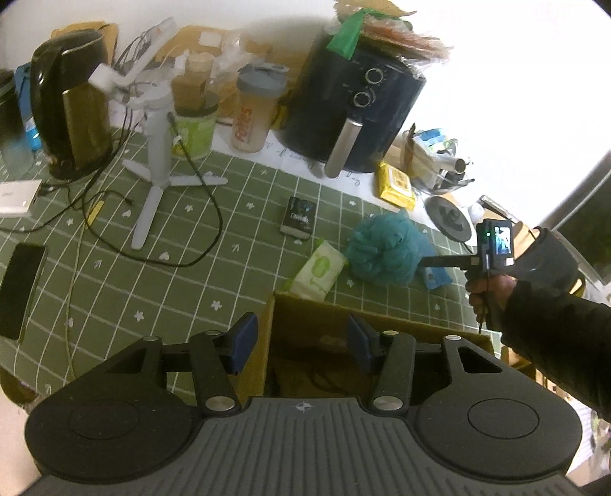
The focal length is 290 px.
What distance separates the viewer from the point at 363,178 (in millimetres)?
663

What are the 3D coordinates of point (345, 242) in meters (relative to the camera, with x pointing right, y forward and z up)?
(0.078, 0.521, 0.022)

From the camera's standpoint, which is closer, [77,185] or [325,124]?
[77,185]

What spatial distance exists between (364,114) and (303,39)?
0.441m

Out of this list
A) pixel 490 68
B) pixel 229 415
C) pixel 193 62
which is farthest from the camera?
pixel 490 68

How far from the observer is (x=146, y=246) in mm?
386

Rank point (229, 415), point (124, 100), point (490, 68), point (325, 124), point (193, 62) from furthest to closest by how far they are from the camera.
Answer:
point (490, 68) > point (325, 124) > point (193, 62) > point (124, 100) > point (229, 415)

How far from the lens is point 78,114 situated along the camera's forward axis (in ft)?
1.041

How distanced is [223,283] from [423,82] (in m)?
0.531

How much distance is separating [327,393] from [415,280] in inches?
11.60

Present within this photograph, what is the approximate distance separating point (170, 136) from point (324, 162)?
371mm

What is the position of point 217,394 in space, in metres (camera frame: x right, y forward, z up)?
(-0.021, 0.063, -0.035)

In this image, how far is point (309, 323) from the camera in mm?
257

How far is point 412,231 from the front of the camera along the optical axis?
440 mm

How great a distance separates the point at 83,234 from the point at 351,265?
0.452 meters

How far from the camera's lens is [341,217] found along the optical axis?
0.556 m

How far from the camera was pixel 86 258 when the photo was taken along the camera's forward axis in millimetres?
337

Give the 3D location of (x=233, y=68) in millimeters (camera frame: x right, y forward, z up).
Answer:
(-172, 584, 463)

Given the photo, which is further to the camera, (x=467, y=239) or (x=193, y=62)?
(x=467, y=239)

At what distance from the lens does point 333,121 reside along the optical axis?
0.534 meters

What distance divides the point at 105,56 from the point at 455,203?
3.109ft

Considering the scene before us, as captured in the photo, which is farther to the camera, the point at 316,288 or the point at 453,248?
the point at 453,248

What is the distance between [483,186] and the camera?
3.185ft
